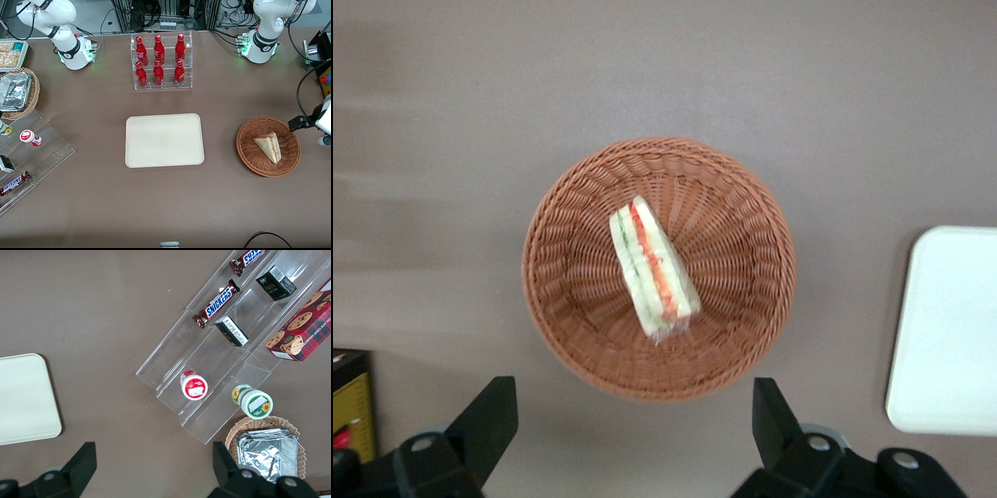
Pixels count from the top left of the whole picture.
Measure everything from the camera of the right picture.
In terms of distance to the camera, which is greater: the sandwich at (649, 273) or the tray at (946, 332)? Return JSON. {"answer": "tray"}
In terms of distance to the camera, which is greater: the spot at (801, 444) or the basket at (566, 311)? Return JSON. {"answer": "basket at (566, 311)"}
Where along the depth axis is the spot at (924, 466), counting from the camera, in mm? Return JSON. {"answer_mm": 92}
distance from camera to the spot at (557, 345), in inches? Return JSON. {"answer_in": 17.8}
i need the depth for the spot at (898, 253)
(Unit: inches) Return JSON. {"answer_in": 18.9}
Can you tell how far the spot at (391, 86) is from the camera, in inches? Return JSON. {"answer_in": 17.7}
